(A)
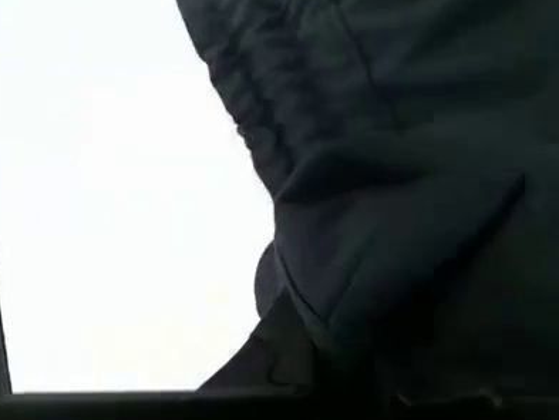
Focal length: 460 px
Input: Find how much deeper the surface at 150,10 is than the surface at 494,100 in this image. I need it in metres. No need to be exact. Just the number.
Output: 0.07
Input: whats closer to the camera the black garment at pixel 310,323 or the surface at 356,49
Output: black garment at pixel 310,323
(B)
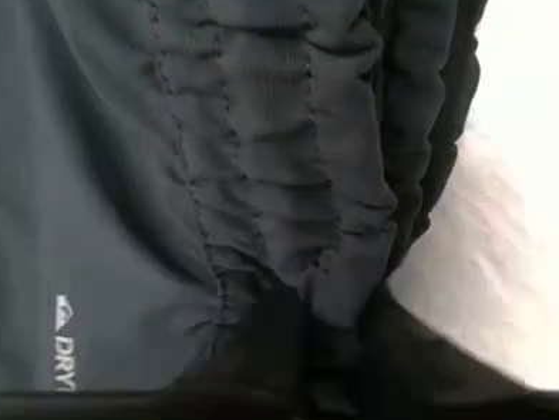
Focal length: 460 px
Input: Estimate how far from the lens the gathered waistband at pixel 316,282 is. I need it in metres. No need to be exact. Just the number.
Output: 0.09
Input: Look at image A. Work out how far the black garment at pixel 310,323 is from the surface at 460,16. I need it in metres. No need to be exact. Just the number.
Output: 0.11
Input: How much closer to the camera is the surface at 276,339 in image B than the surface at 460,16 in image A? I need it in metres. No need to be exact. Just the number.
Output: 0.07
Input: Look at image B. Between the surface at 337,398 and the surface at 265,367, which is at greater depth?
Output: surface at 337,398
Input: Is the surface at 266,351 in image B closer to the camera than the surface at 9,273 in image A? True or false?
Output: true
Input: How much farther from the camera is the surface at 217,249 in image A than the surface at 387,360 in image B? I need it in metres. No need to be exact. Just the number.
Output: 0.12
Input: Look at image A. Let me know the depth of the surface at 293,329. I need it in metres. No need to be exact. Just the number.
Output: 0.08
